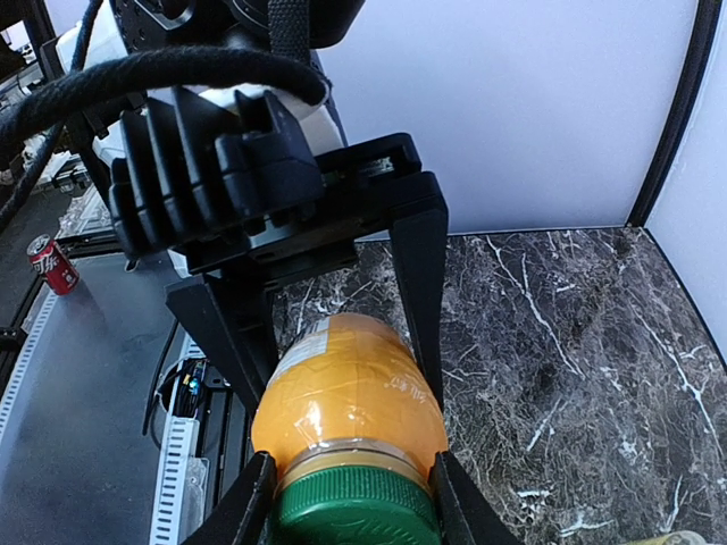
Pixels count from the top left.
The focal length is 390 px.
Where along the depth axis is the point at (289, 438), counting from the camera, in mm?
Maybe 95 millimeters.
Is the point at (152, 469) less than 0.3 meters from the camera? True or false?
false
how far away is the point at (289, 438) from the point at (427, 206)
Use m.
Looks like 0.084 meters.
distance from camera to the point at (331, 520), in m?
The camera is 0.068 meters from the point at (331, 520).
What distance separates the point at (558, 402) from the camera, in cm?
It's about 42.9 centimeters away.
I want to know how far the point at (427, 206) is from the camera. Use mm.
About 127 millimeters.
